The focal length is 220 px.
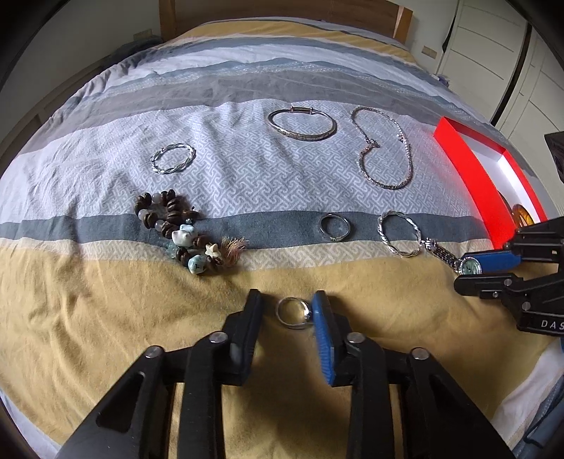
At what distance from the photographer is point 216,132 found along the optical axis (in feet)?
0.601

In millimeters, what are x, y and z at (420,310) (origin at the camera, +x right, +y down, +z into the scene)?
(82, 43, 110)

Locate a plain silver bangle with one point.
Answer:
(300,124)

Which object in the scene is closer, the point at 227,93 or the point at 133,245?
the point at 133,245

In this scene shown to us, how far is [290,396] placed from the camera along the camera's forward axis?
0.083 metres

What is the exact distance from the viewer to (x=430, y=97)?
1.268 ft

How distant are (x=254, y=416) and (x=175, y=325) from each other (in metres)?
0.061

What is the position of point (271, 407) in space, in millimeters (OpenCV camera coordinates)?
(-7, 78, 79)

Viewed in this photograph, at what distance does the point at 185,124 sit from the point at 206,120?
0.024 metres

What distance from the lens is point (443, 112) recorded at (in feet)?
1.100

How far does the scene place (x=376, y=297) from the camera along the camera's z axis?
0.115 metres

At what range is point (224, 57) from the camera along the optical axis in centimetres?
38.8

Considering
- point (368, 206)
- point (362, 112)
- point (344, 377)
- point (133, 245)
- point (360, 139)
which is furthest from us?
point (362, 112)

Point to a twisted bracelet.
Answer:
(398,232)

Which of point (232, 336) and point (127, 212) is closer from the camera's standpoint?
point (232, 336)

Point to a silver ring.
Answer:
[292,313]

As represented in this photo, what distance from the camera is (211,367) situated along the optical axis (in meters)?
0.062

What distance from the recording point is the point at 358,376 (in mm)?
61

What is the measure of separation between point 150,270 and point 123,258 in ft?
0.081

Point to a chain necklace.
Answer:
(388, 151)

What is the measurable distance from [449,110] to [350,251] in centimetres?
56.1

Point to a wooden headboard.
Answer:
[282, 14]

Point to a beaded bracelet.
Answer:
(177, 226)
